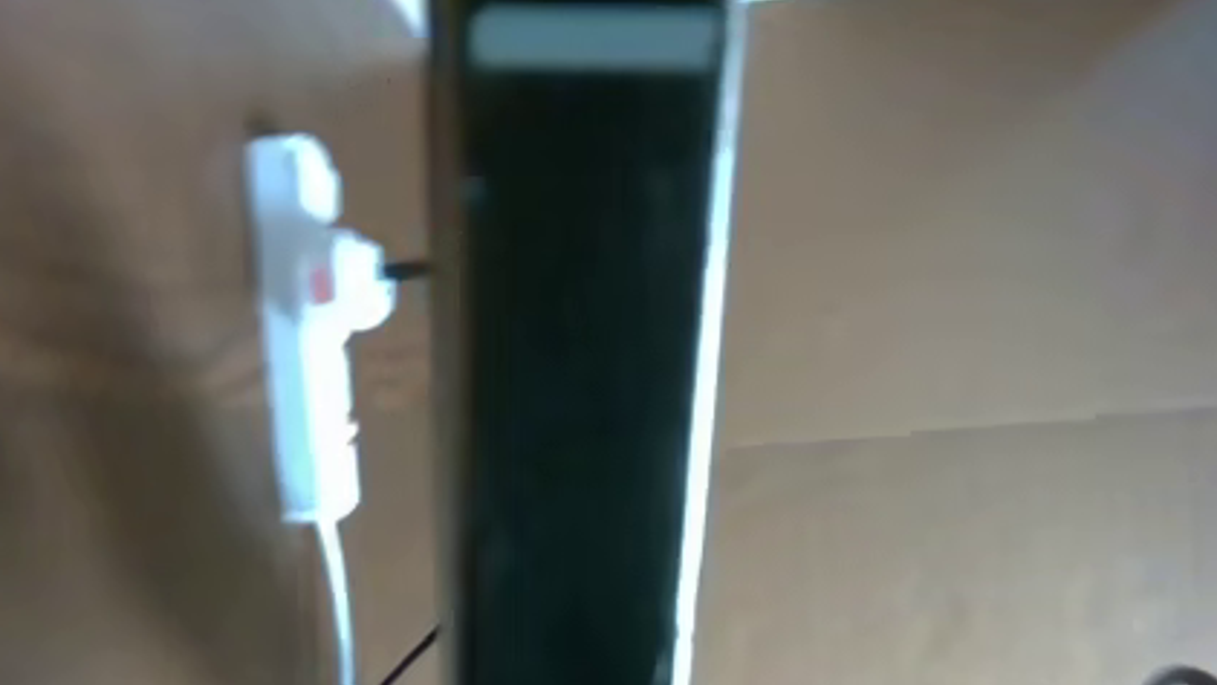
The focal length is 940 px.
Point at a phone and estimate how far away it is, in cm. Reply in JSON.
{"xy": [585, 466], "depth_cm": 4.8}
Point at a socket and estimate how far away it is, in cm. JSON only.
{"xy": [302, 322], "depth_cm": 51.3}
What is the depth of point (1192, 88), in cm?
82.9
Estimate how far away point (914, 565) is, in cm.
90.6
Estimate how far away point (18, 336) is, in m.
0.31
